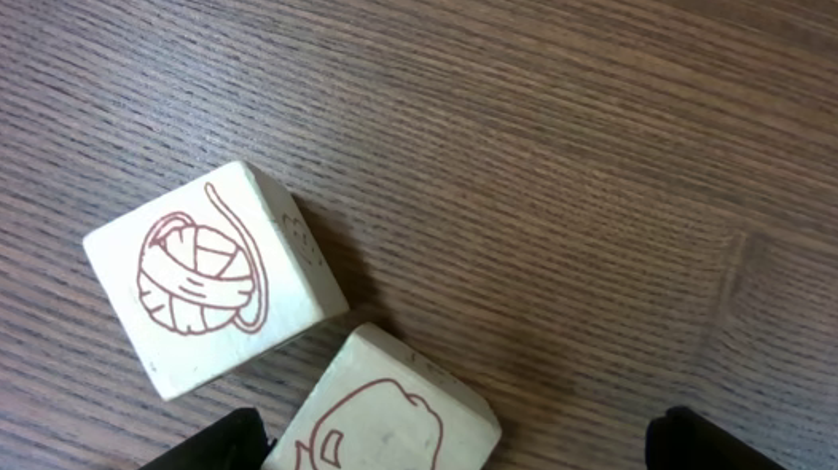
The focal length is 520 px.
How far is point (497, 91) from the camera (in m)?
0.120
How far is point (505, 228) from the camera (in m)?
0.118
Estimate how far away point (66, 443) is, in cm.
10.8
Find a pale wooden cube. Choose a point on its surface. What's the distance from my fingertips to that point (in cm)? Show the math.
Where the fingertips would meet: pixel (460, 435), depth ≈ 9.5 cm
Pale wooden cube: pixel (215, 276), depth ≈ 8.4 cm
Ahead = object depth - fingertip depth = 8.4 - 9.5 = -1.1 cm
Right of the fingertips ≈ -4.0 cm
Down from the fingertips ≈ -3.0 cm
Total distance = √(ahead² + right² + down²) = √((-1.1)² + (-4.0)² + (-3.0)²) = 5.1 cm
